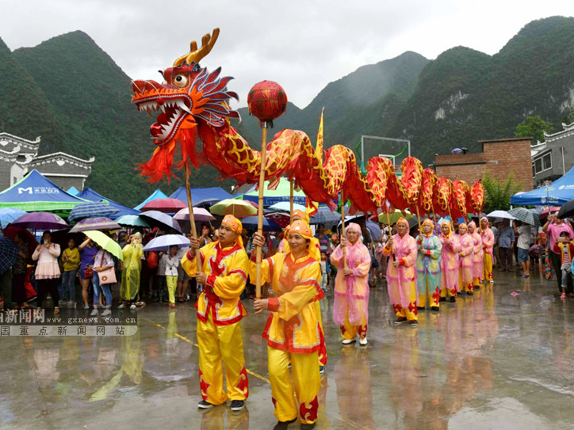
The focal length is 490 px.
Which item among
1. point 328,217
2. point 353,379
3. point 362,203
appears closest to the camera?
point 353,379

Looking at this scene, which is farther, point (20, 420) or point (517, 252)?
point (517, 252)

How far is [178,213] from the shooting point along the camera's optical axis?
10750 millimetres

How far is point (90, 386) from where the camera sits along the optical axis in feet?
15.6

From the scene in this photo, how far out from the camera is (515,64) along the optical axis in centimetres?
5385

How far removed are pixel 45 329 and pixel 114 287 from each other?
483 cm

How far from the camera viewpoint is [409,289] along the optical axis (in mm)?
7474

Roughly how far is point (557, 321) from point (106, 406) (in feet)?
21.5

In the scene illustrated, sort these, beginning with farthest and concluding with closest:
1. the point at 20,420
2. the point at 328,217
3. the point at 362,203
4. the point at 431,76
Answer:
the point at 431,76
the point at 328,217
the point at 362,203
the point at 20,420

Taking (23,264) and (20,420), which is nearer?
(20,420)

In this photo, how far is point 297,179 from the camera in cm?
576

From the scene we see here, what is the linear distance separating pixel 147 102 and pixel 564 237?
323 inches

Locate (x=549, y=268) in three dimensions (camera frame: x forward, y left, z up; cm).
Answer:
(1273, -684, -139)

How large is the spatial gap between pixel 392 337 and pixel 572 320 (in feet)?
10.0

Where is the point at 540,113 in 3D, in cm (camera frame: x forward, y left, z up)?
(4854, -2522, 1010)

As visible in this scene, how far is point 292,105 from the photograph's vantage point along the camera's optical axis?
64.0 m

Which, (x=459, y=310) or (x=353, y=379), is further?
(x=459, y=310)

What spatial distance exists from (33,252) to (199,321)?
20.6 feet

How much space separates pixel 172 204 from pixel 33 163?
20.6 meters

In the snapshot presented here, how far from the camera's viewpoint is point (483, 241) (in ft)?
39.2

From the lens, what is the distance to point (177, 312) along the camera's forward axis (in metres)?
8.87

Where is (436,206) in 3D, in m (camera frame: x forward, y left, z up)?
(10.64, -3.26, 0.19)

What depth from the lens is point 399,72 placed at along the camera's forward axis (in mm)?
77192
